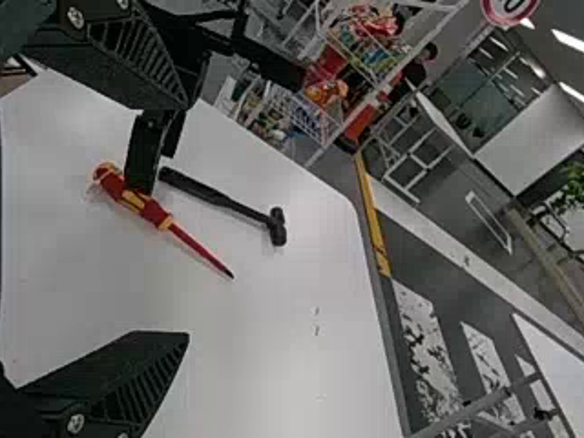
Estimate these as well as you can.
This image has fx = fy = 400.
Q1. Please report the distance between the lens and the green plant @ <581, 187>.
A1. 641.8 cm from the camera.

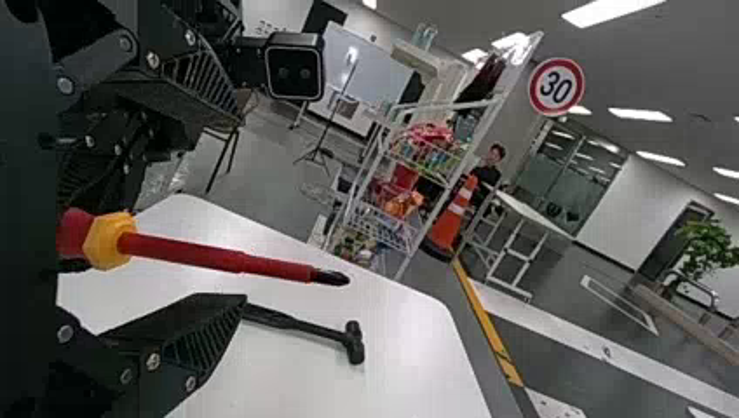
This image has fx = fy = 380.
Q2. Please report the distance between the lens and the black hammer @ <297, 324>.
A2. 50.5 cm from the camera.

